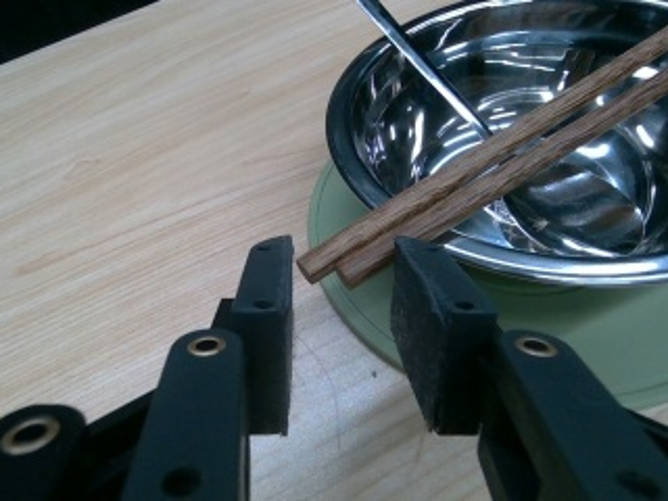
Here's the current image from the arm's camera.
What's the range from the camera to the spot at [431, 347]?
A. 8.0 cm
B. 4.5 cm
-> A.
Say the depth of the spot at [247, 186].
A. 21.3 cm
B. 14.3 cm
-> A.
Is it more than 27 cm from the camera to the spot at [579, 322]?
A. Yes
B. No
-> B.
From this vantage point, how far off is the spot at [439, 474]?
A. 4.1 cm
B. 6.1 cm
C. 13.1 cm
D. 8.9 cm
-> C.
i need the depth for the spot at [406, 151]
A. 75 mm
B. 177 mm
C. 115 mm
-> B.
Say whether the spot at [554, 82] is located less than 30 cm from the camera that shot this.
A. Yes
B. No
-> A.
